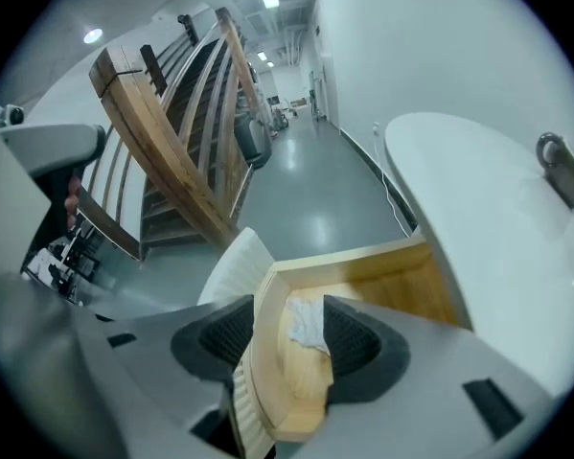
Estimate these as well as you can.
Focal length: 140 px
The surface at (172, 256) is more remote from the camera than the surface at (351, 217) by eight inches.
The distance between the lens and the surface at (301, 171) is sixty inches.
Compared with the surface at (189, 293), the surface at (226, 168) is farther from the lens by ten inches.
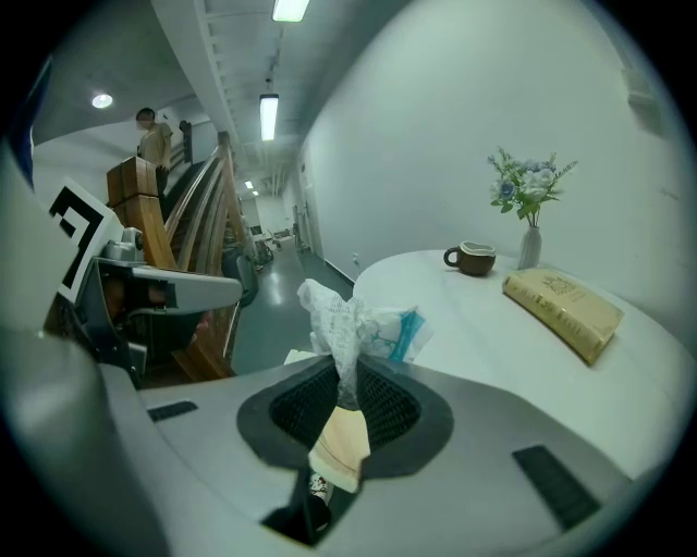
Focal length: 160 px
The surface at (248, 165) is more remote from the camera than the surface at (347, 231) by fifty inches.
The distance between the lens and the surface at (267, 404) is two inches.
Compared with the surface at (377, 404), the surface at (383, 350) is farther from the lens by one inch.
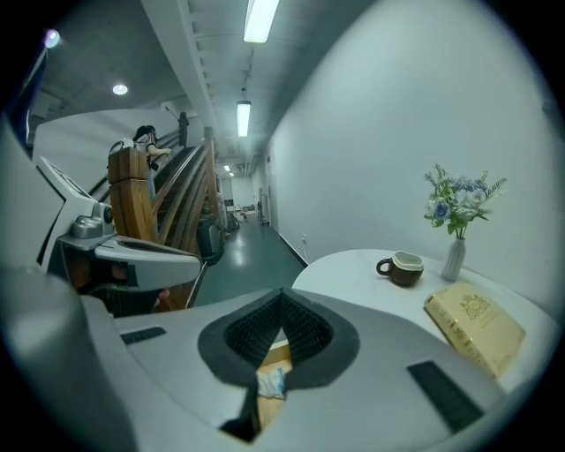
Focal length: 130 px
The distance between the lens and the surface at (275, 212) is one hundred fourteen inches.
Compared with the surface at (402, 261), the surface at (239, 177) is farther from the lens by one hundred forty-two inches.
